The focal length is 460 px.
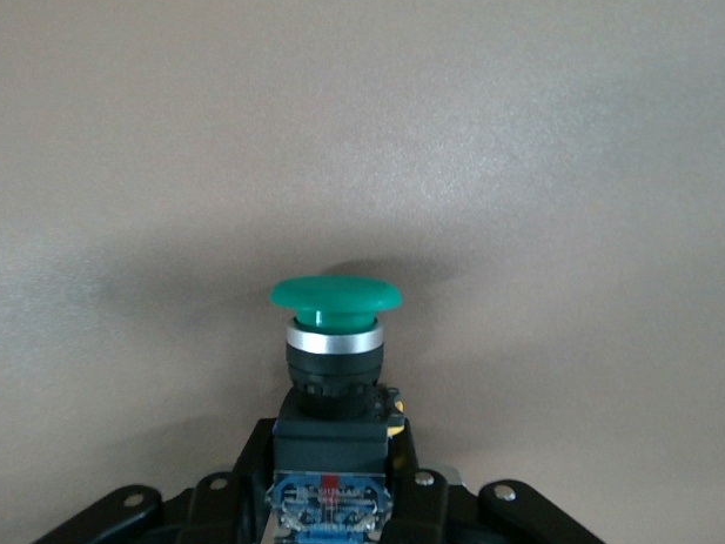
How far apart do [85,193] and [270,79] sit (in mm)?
76

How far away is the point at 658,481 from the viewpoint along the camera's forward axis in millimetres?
167

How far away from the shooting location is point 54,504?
0.171 m

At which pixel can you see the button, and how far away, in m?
(336, 328), 0.137 m

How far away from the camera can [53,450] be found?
0.554ft

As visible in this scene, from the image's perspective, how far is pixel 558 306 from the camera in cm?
16.0

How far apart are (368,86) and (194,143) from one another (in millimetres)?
62

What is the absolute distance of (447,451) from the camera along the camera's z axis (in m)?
0.167

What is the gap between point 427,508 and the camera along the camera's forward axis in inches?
4.05

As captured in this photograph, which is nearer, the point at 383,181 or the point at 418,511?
the point at 418,511

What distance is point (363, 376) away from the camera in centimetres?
13.8

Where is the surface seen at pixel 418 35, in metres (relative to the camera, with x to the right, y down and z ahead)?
(0.019, -0.078, 0.150)

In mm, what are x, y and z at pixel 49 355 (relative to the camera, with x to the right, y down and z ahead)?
(-114, 31, 164)

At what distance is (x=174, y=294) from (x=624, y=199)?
0.526ft

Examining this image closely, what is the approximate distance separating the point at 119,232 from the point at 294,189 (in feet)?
0.209

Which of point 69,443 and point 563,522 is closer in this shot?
point 563,522

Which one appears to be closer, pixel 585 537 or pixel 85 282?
pixel 585 537

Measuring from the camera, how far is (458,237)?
158 mm
